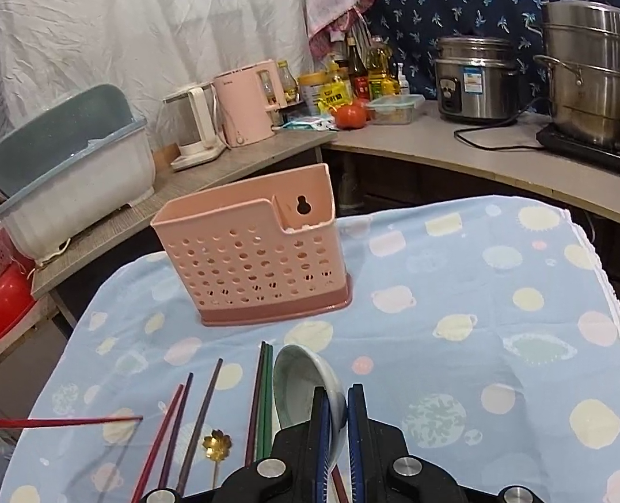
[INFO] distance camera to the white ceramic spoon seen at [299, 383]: 14 centimeters
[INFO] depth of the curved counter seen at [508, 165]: 61 centimeters
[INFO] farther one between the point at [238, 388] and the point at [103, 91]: The point at [103, 91]
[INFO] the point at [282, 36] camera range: 113 centimeters
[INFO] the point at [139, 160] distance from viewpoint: 73 centimeters
